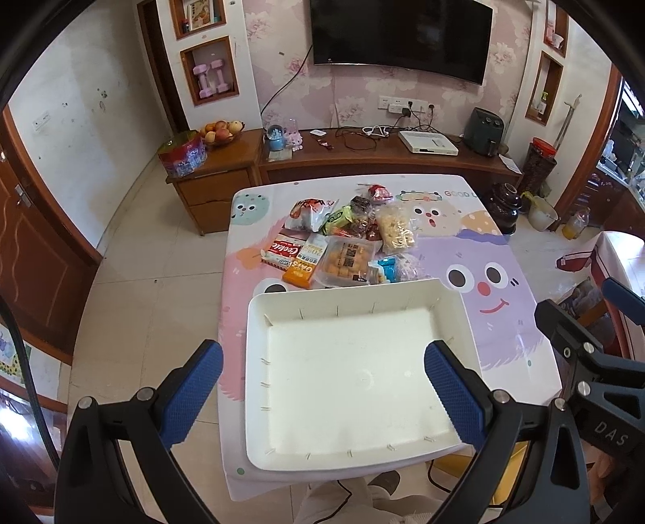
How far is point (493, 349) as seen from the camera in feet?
1.17

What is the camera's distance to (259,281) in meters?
0.46

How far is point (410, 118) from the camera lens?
132.1 cm

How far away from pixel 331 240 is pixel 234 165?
2.798ft

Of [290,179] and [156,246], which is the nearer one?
[290,179]

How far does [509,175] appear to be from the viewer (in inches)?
47.57

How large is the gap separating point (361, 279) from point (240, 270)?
23.9cm

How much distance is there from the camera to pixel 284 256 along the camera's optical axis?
0.47 m

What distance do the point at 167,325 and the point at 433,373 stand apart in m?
1.36

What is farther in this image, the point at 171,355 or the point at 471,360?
the point at 171,355

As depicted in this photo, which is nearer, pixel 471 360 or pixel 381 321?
pixel 471 360

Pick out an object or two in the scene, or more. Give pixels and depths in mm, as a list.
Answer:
- pale puffed-rice bag (395, 228): 456 mm
- white tray (258, 363): 336 mm
- red cookie box (284, 250): 479 mm
- table (524, 363): 330 mm

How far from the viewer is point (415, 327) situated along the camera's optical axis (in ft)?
1.29

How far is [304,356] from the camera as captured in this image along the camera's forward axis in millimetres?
379

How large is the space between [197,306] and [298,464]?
1114 millimetres

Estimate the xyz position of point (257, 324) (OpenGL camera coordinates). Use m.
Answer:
(-0.095, -0.077, -0.361)

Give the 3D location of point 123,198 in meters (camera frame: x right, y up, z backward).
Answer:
(-1.834, 0.703, -1.691)

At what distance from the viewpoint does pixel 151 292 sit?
1.23 m
